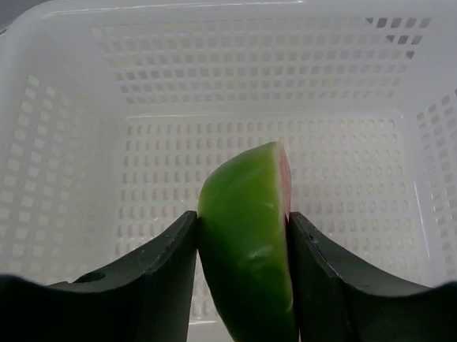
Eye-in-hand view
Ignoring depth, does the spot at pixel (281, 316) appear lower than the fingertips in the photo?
yes
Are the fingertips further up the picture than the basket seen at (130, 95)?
no
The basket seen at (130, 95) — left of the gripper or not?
yes
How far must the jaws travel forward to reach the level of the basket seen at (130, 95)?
149 mm
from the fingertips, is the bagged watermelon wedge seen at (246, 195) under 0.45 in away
no
